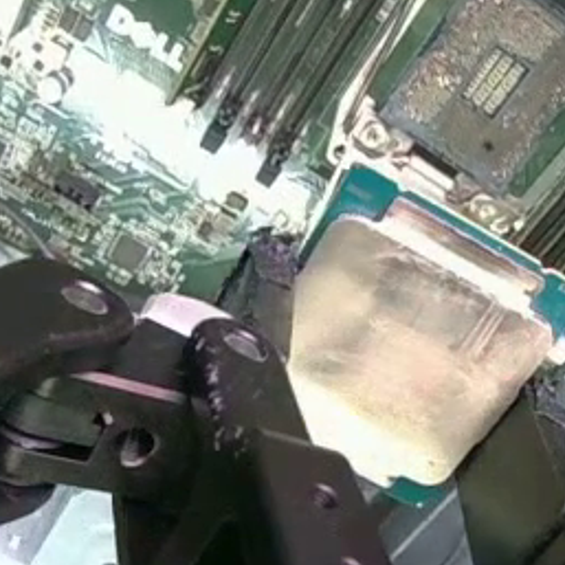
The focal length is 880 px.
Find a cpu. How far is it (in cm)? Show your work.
Location: (418, 350)
Edge pixels: (295, 280), (511, 404)
Size in pixels = sqrt((511 - 295)^2 + (404 - 280)^2) = 249 px
True size: about 4.2 cm
Depth = focal length * true size / size in pixels = 880 * 4.2 / 249 = 14.8 cm
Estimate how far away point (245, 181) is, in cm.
30.2
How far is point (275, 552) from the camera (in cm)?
7.7
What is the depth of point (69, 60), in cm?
28.0
